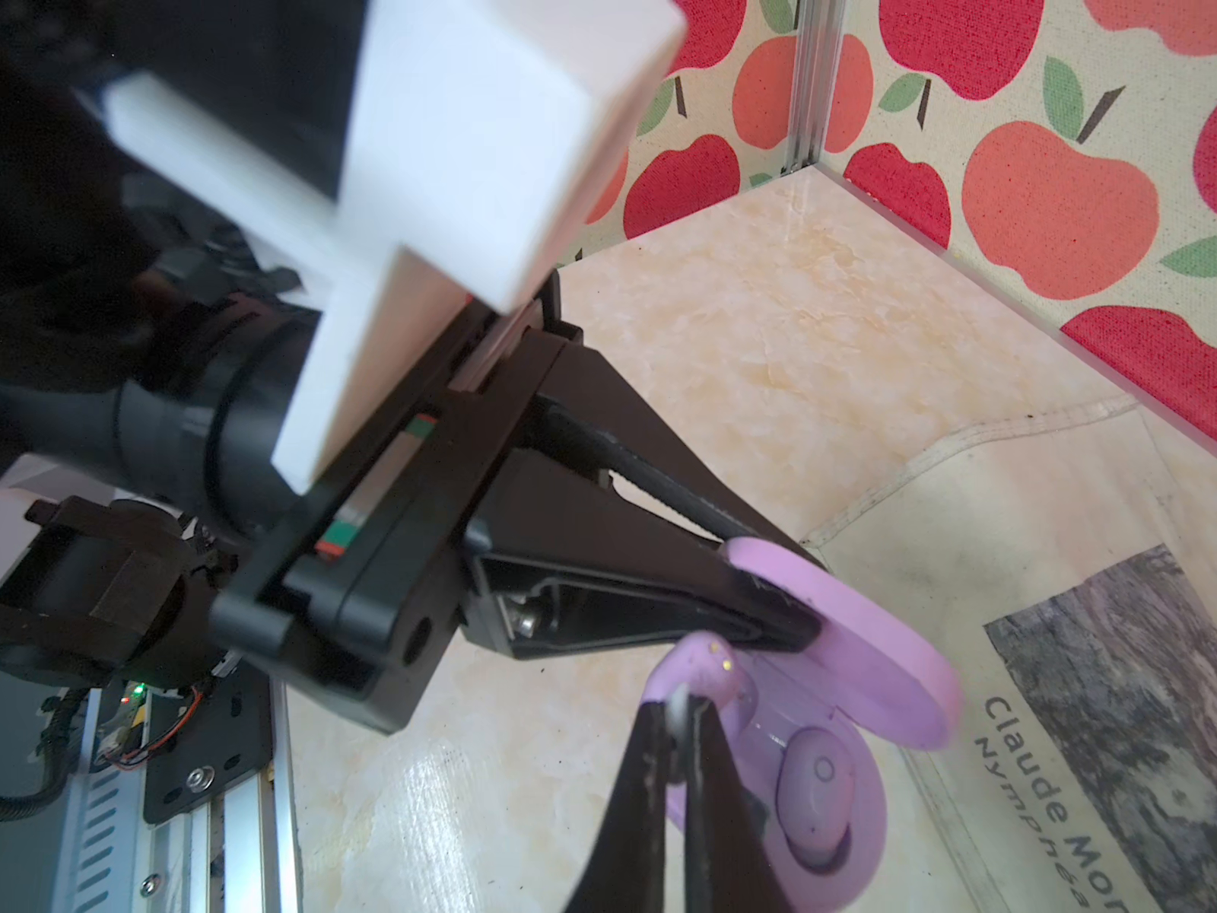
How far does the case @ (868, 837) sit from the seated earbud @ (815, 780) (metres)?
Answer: 0.015 metres.
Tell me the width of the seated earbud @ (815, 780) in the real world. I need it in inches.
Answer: 0.6 inches.
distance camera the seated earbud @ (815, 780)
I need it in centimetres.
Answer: 10.6 centimetres.
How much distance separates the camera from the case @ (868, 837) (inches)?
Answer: 4.1 inches.
